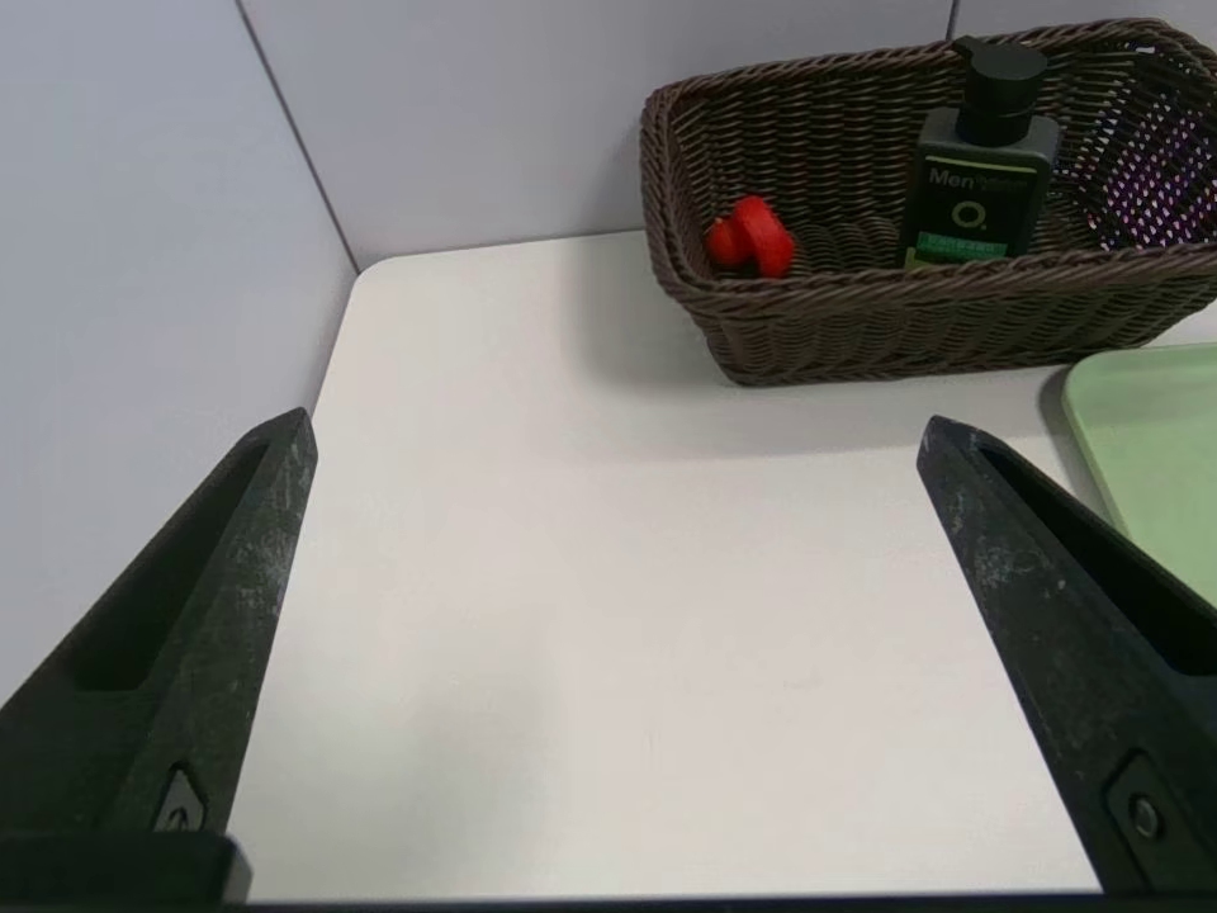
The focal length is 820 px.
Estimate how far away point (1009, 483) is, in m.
0.100
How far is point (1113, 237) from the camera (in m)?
0.468
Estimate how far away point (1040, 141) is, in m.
0.382
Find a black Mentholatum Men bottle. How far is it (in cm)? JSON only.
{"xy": [985, 147], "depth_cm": 38.6}
